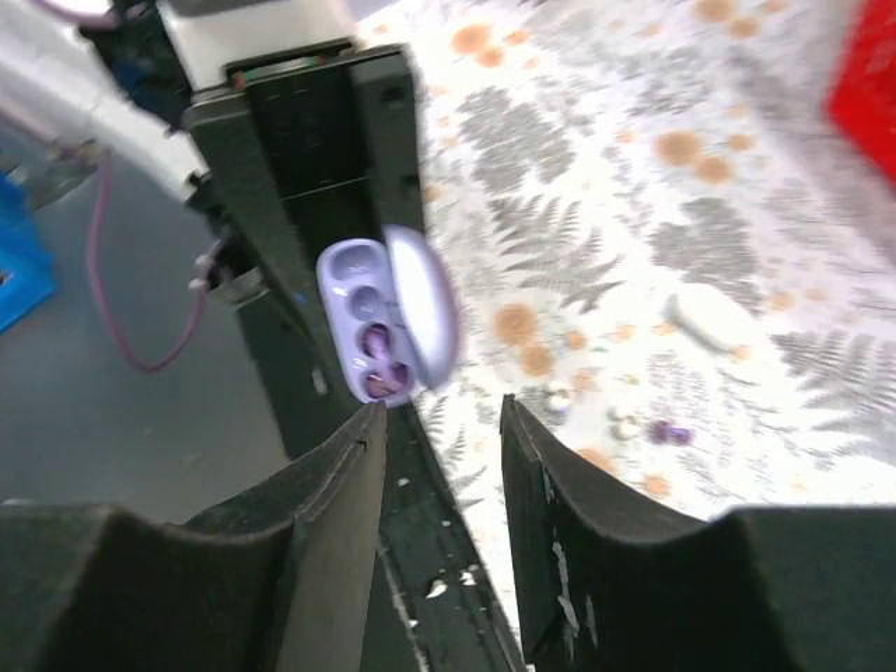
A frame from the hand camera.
the lavender oval case at (356, 283) along-axis distance ahead of gripper: 6.5 cm
hand lateral shift for the lavender oval case at (356, 283): 3.3 cm left
